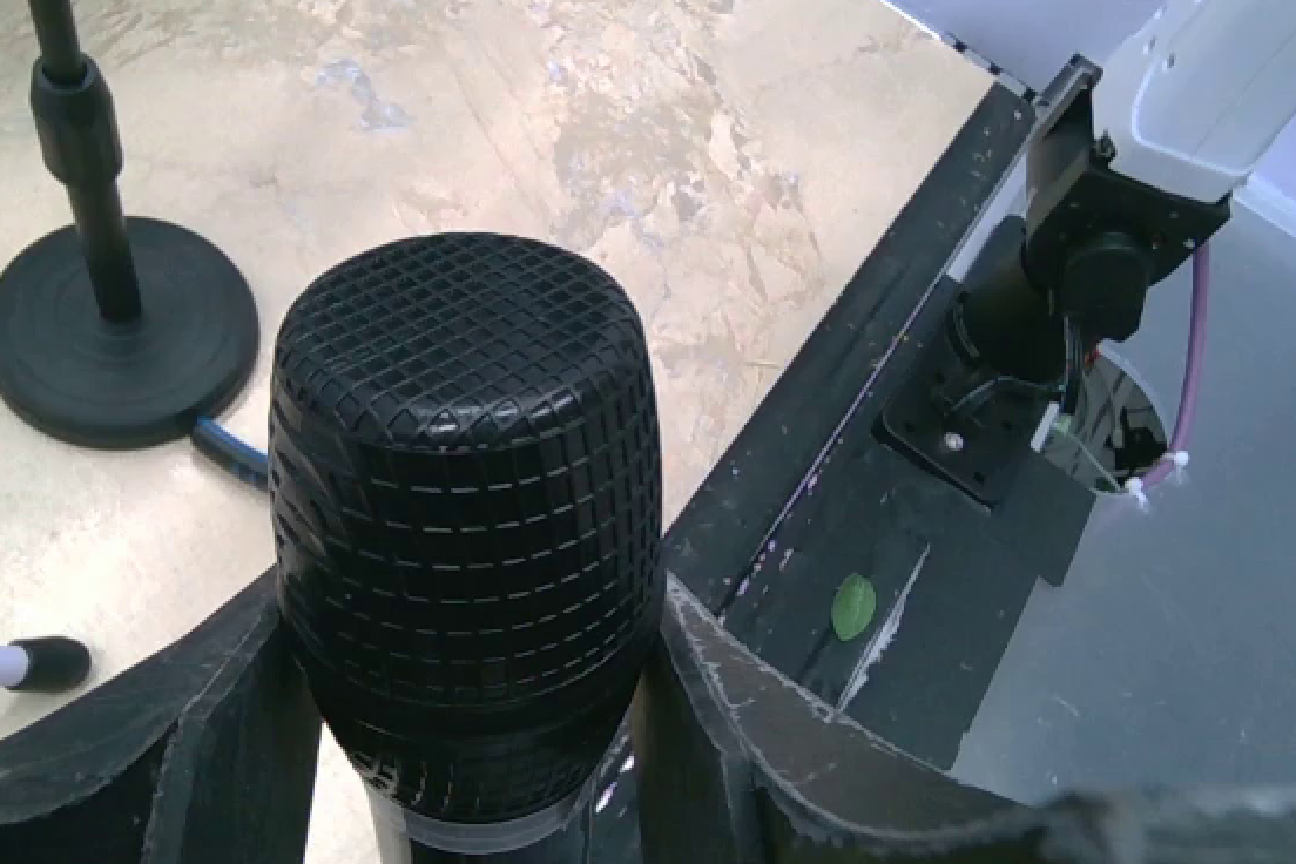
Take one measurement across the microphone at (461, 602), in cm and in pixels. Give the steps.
Real size ≈ 4.0 cm
Edge pixels: (283, 609), (659, 595)
Size in pixels = sqrt((659 - 283)^2 + (609 - 595)^2) = 376 px
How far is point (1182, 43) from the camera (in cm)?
37.7
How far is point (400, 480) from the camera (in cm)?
8.8
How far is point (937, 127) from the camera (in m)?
0.641
